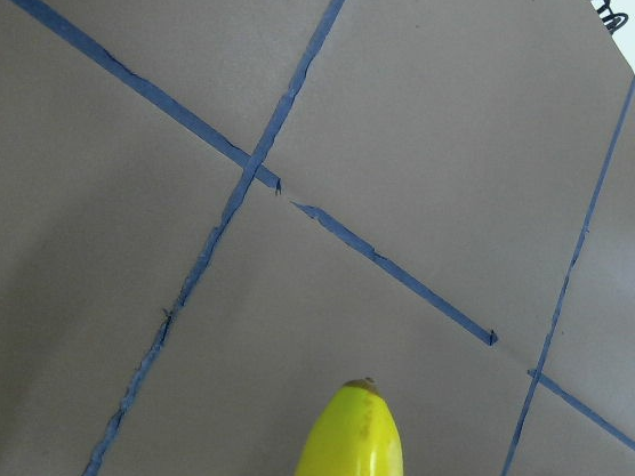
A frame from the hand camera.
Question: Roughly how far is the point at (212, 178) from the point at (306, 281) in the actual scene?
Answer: Around 10.3 centimeters

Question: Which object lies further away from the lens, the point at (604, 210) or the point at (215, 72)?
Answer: The point at (604, 210)

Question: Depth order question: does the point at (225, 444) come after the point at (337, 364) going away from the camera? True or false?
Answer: False

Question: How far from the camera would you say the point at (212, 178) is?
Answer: Around 34.0 centimeters

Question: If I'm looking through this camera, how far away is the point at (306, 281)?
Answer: Around 38.6 centimeters

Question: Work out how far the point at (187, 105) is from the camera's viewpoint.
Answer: Around 32.8 centimeters

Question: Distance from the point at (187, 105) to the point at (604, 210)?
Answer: Around 52.5 centimeters

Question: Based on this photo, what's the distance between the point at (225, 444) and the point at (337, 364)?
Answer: Around 10.2 centimeters

